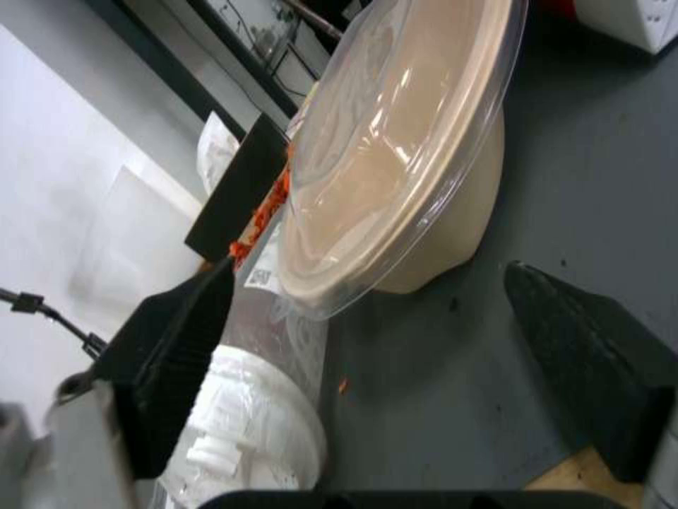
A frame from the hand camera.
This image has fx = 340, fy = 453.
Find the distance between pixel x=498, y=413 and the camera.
5.1 in
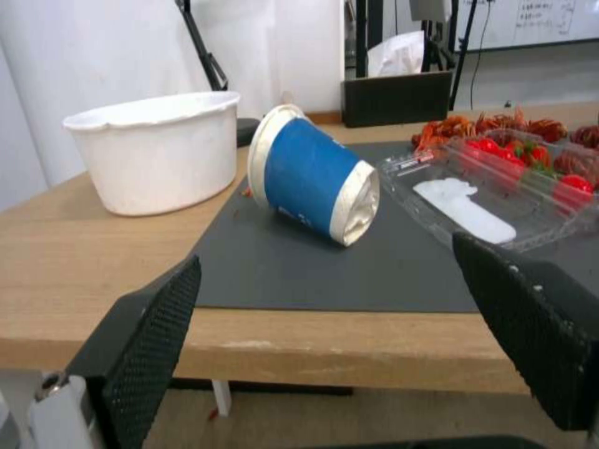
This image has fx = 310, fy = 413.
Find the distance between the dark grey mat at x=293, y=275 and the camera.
9.9 in
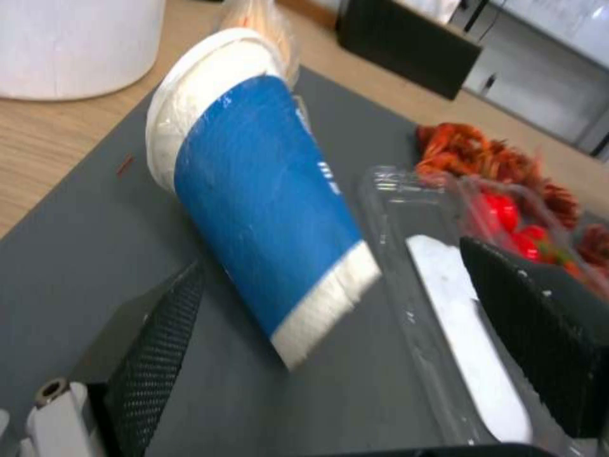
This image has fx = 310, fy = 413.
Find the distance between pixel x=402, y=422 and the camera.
6.4 in
